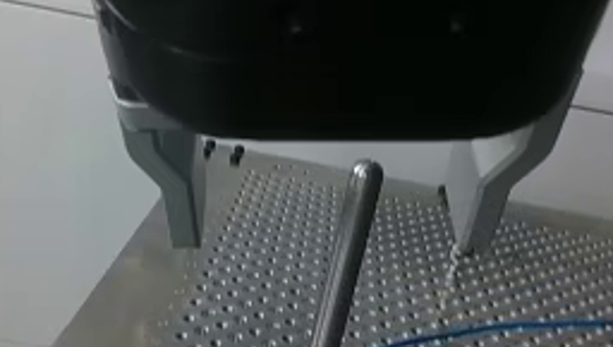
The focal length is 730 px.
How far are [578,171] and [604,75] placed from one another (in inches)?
11.37

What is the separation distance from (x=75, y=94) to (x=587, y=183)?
0.856 meters

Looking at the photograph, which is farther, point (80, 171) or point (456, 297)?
point (80, 171)

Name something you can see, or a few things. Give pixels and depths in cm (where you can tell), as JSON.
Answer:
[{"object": "blue cable", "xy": [527, 326]}, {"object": "upright metal post", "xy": [341, 290], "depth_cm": 26.3}]

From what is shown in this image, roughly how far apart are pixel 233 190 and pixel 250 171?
6.0 centimetres

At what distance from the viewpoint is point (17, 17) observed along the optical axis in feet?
3.865

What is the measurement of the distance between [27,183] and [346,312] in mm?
1134

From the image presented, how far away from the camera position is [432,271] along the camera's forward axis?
1.828 feet

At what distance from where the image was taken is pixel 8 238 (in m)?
1.321

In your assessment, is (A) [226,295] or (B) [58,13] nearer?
(A) [226,295]

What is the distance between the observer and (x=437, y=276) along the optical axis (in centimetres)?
54.9

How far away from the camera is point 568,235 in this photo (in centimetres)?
68.6

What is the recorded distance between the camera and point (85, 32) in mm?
1178

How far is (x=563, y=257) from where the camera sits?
636 millimetres

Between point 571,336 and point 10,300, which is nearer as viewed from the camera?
point 571,336

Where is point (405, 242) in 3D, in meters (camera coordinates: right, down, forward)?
(0.081, 0.057, 0.597)

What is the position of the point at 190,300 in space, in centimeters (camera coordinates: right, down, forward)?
(-7.2, 7.9, 44.7)

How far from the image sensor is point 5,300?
53.93 inches
